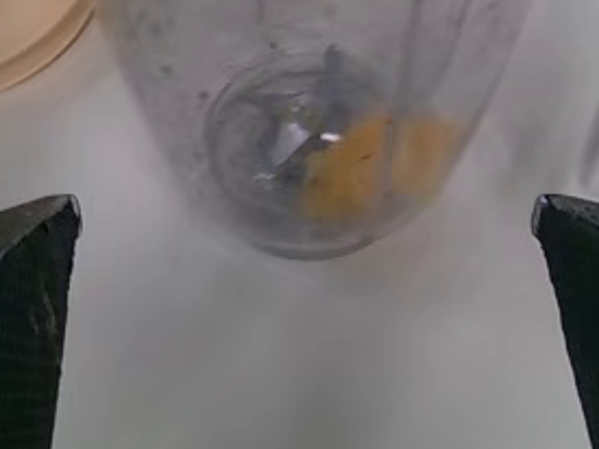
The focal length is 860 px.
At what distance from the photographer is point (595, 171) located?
0.977ft

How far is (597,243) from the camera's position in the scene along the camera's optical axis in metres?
0.088

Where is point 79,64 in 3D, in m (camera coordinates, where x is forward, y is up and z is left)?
(0.339, 0.064, 0.089)

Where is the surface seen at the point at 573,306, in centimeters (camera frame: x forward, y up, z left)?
(9.5, -0.9, -2.9)

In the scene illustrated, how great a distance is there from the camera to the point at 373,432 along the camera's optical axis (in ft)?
0.841

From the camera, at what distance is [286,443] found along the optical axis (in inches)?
10.11

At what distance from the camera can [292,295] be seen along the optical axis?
11.13 inches

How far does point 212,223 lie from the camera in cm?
29.8

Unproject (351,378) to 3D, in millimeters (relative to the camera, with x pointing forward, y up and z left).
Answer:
(267, -46, -15)

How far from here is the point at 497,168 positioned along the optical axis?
302 millimetres

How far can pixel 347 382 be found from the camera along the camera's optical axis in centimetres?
26.6

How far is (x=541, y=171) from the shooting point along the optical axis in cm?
30.0
